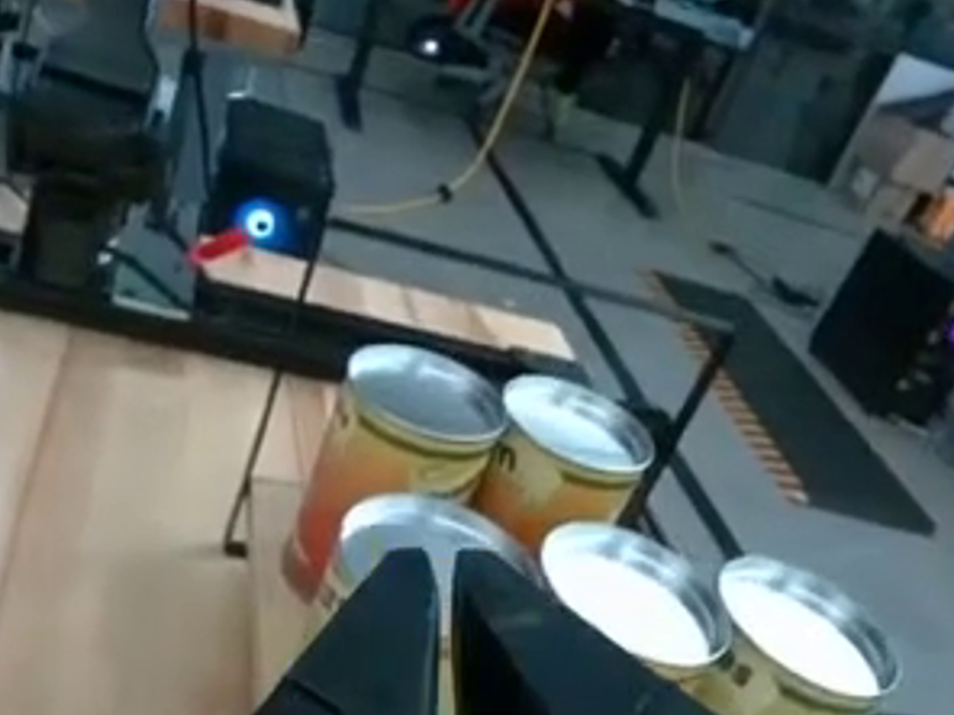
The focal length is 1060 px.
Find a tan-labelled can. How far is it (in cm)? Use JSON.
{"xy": [810, 671], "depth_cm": 34.5}
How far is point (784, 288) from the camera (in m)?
4.597
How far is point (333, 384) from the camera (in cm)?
72.1
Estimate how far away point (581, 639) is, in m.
0.084
